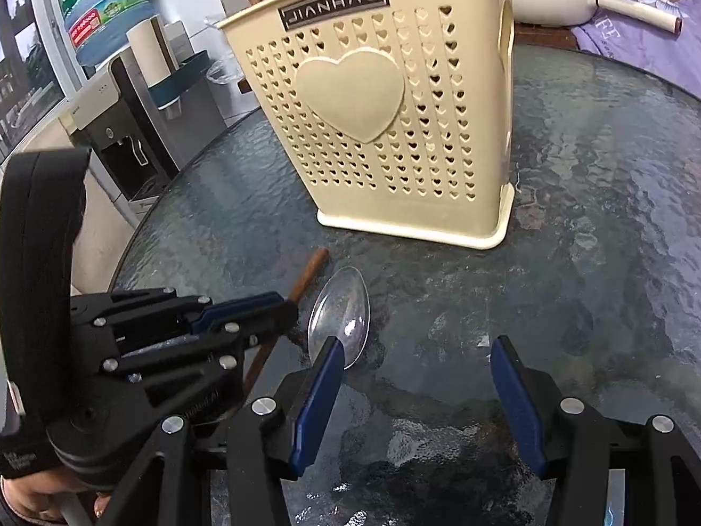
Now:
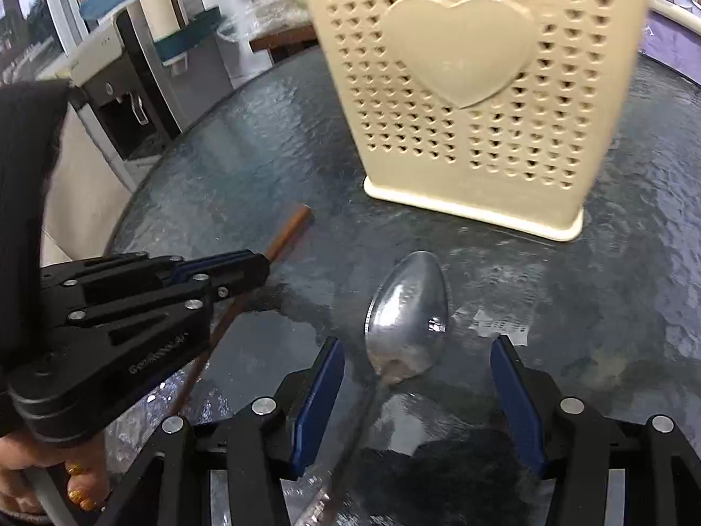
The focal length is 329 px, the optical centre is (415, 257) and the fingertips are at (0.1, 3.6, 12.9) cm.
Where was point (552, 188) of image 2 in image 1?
[460, 201]
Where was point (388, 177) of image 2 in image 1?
[334, 207]
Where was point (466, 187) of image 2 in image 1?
[393, 209]
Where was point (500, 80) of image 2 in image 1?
[389, 114]
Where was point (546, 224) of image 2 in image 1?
[469, 234]
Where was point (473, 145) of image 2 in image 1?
[386, 172]
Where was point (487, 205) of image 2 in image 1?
[415, 223]
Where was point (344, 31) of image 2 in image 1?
[271, 92]
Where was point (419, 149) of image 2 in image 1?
[348, 180]
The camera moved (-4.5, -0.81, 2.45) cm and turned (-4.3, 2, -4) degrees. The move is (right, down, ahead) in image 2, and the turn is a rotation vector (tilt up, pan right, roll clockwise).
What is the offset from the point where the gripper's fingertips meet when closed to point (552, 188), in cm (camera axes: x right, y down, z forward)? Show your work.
In image 1: (460, 201)
Lens distortion: too large to triangulate
Estimated depth ~ 14.7 cm
Right of the camera ~ 6.6 cm
Down from the camera ~ -3.3 cm
From the fingertips = (right, down, depth) - fingertips = (6.6, -3.3, 14.7) - (0.1, 3.6, 12.9) = (6.5, -6.9, 1.8) cm
If I closed now, would that point be between the fingertips? no
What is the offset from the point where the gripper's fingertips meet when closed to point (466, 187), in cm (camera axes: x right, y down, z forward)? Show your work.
In image 1: (393, 209)
Lens distortion: small
Corrected for the turn = (393, 209) rotated by (4.3, -2, 4) degrees = (385, 181)
Disparity in x = 385 - 466 = -81 px
Pixels from centre = 385 - 415 = -30 px
Depth = (focal length * move right - pixels from centre * move ahead) / disparity = (329 * (-4.5) - (-30) * 2.45) / (-81) = (-1480.5 - (-73.5)) / (-81) = -1407 / (-81) = 17.4 cm
Right of the camera = (x - centre x) * depth / focal length = (466 - 415) * 17.4 / 329 = 2.7 cm
Down from the camera = (y - centre y) * depth / focal length = (187 - 257) * 17.4 / 329 = -3.7 cm
From the fingertips = (right, down, depth) - fingertips = (2.7, -3.7, 17.4) - (0.1, 3.6, 12.9) = (2.6, -7.3, 4.5) cm
If I closed now, would that point be between the fingertips? no
